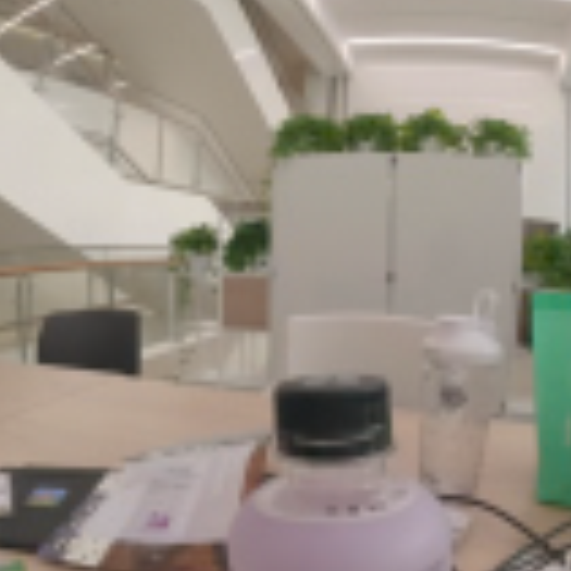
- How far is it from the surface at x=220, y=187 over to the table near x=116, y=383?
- about 5.89 m
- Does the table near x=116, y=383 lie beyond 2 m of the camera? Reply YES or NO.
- NO
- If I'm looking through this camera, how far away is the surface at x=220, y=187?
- about 6.68 m
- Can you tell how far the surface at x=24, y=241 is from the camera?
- about 3.80 m
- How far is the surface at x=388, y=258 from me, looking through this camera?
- about 2.77 m
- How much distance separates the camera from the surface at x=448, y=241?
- about 2.65 m
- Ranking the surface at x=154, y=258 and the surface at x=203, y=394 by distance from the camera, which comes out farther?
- the surface at x=154, y=258
